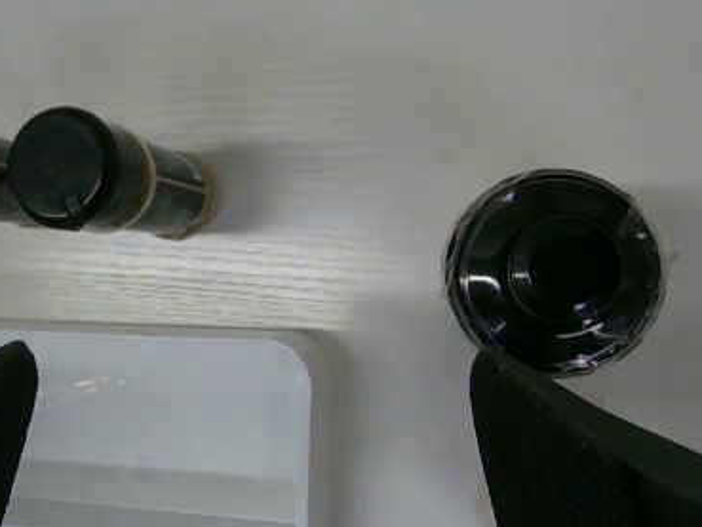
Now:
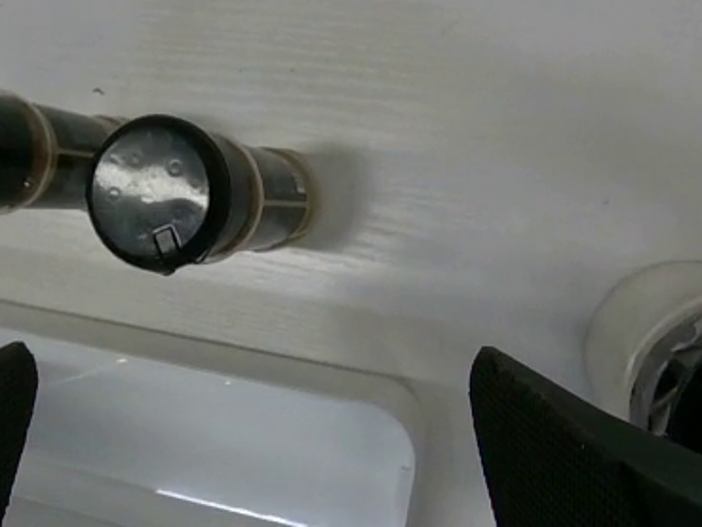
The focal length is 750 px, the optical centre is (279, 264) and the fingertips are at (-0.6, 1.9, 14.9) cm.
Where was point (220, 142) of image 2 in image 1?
[113, 127]
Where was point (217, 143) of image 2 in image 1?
[109, 126]
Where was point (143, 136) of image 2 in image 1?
[49, 125]
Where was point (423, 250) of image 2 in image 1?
[311, 221]
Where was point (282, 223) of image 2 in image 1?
[182, 203]
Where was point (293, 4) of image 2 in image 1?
[180, 34]
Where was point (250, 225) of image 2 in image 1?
[146, 195]
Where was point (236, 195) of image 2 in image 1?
[127, 164]
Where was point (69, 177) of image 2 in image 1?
[2, 189]
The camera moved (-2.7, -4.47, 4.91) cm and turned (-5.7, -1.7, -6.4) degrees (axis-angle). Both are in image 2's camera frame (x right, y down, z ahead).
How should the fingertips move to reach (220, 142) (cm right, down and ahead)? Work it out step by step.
Match in image 1: (113, 127)
Lens distortion: small
With the camera's turn undone = (113, 127) rotated by (5.7, 1.7, 6.4) degrees = (153, 32)
Shift in y = 32 − 142 = -110 px
Pixels from centre = 32 − 264 = -232 px
Depth = (focal length × move down − pixels from centre × move ahead) ÷ shift = (750 × (-4.47) − (-232) × 4.91) ÷ (-110) = (-3352.5 − (-1139.12)) ÷ (-110) = -2213.38 ÷ (-110) = 20.1 cm
Right of the camera = (x − centre x) × depth ÷ focal length = (220 − 279) × 20.1 ÷ 750 = -1.6 cm
Down from the camera = (y − centre y) × depth ÷ focal length = (142 − 264) × 20.1 ÷ 750 = -3.3 cm
Offset = (right, down, depth) − fingertips = (-1.6, -3.3, 20.1) − (-0.6, 1.9, 14.9) = (-1.0, -5.2, 5.2) cm
Between the fingers? no
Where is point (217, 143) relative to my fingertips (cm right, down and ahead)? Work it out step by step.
Match in image 1: (109, 126)
Lens distortion: small
With the camera's turn undone = (109, 126) rotated by (5.7, 1.7, 6.4) degrees = (149, 31)
Shift in y = 31 − 143 = -112 px
Pixels from centre = 31 − 264 = -233 px
Depth = (focal length × move down − pixels from centre × move ahead) ÷ shift = (750 × (-4.47) − (-233) × 4.91) ÷ (-112) = (-3352.5 − (-1144.03)) ÷ (-112) = -2208.47 ÷ (-112) = 19.7 cm
Right of the camera = (x − centre x) × depth ÷ focal length = (217 − 279) × 19.7 ÷ 750 = -1.6 cm
Down from the camera = (y − centre y) × depth ÷ focal length = (143 − 264) × 19.7 ÷ 750 = -3.2 cm
Offset = (right, down, depth) − fingertips = (-1.6, -3.2, 19.7) − (-0.6, 1.9, 14.9) = (-1.0, -5.1, 4.8) cm
Between the fingers? no
